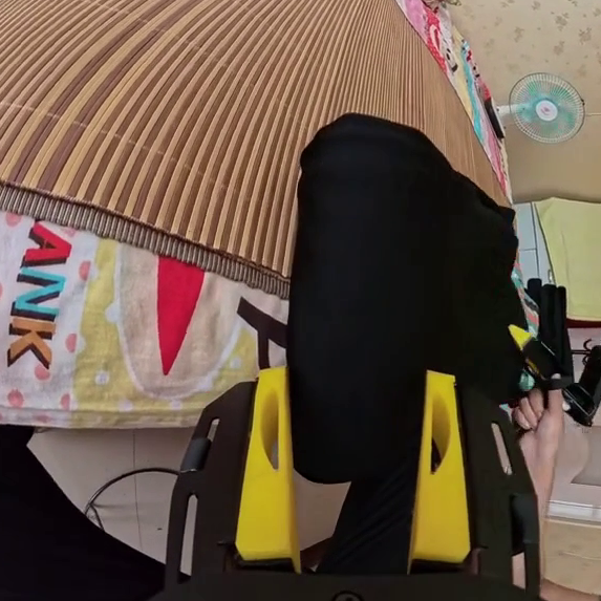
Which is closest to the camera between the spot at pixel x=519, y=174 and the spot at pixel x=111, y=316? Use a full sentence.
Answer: Between the spot at pixel x=519, y=174 and the spot at pixel x=111, y=316, the one more in the foreground is the spot at pixel x=111, y=316.
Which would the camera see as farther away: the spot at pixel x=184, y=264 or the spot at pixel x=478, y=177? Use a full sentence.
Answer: As for the spot at pixel x=184, y=264 and the spot at pixel x=478, y=177, the farther away is the spot at pixel x=478, y=177.
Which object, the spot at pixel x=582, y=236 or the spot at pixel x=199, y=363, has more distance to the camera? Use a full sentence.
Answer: In terms of distance to the camera, between the spot at pixel x=582, y=236 and the spot at pixel x=199, y=363 the larger belongs to the spot at pixel x=582, y=236.
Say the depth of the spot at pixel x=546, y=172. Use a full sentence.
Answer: The spot at pixel x=546, y=172 is at a depth of 181.8cm.
